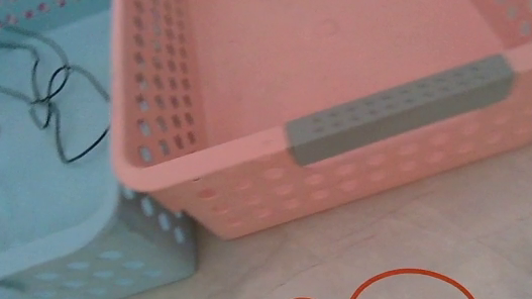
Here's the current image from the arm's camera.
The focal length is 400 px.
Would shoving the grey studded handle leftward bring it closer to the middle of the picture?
yes

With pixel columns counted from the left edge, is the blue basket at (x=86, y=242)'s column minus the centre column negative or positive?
negative

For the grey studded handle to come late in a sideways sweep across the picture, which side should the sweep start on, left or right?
left

